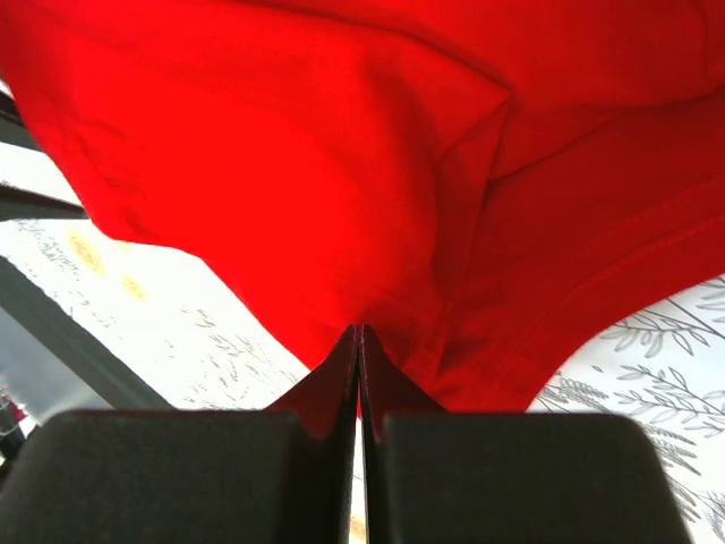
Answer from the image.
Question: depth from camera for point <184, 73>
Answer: 5.4in.

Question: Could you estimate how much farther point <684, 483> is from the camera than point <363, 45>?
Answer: 1.7in.

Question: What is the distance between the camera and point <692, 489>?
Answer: 5.8in.

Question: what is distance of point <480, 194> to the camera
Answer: 4.7in.

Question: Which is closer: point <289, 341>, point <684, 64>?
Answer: Point <684, 64>.

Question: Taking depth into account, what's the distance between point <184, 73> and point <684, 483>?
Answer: 8.3in.

